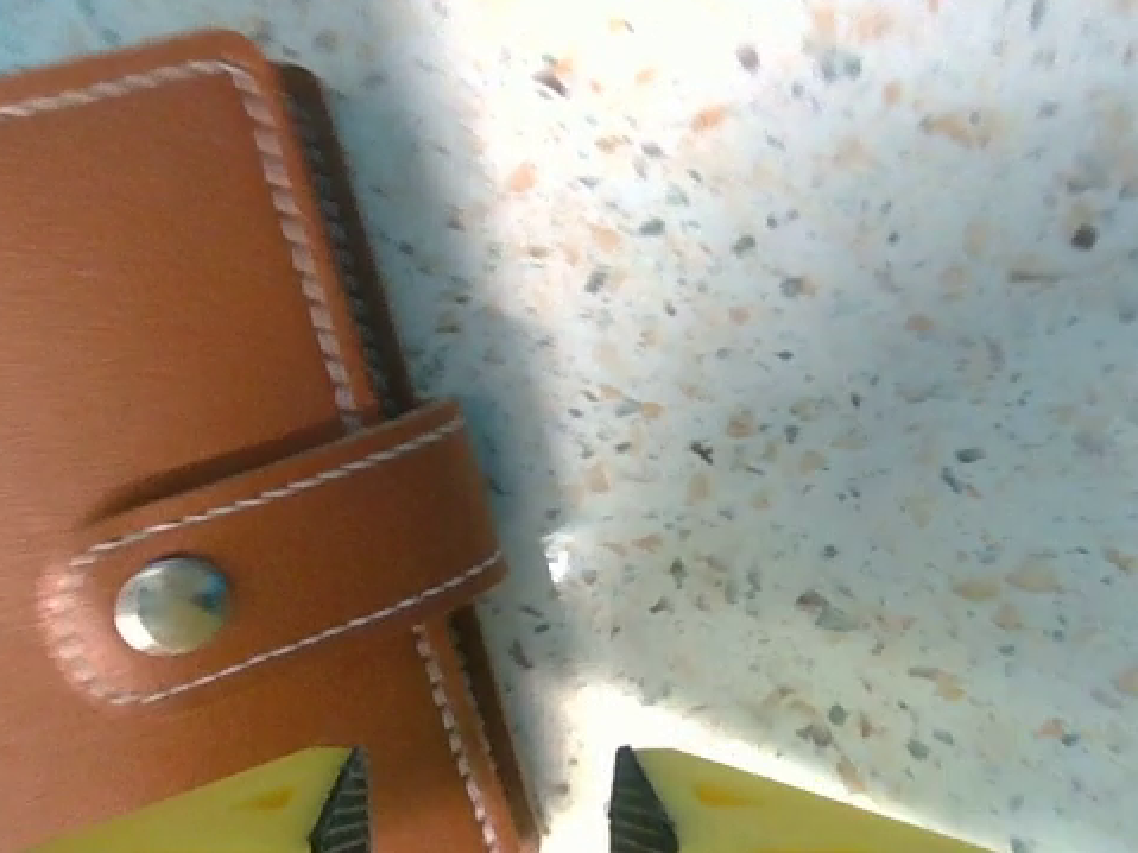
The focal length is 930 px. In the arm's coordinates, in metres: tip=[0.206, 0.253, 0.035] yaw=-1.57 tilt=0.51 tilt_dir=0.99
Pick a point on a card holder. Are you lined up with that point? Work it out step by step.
Card holder: pixel (22, 345)
Where the gripper would land: (578, 690)
Gap right in the image ≈ -0.042 m
Gap up in the image ≈ 0.045 m
Image right, in the arm's axes = (cos(yaw), sin(yaw)) = (cos(-1.57), sin(-1.57)) = (0.001, -1.000)
Image up, in the arm's axes = (-sin(yaw), cos(yaw)) = (1.000, 0.001)
Move = gap right × image right + gap up × image up = -0.042 × (0.001, -1.000) + 0.045 × (1.000, 0.001) = (0.045, 0.042) m
New position = tip + move = (0.206, 0.253) + (0.045, 0.042) = (0.251, 0.295) m
Distance to move = √(0.045² + 0.042²) = 0.062 m
Lined up (within 0.02 m)? 0.062 ≥ 0.02, so no
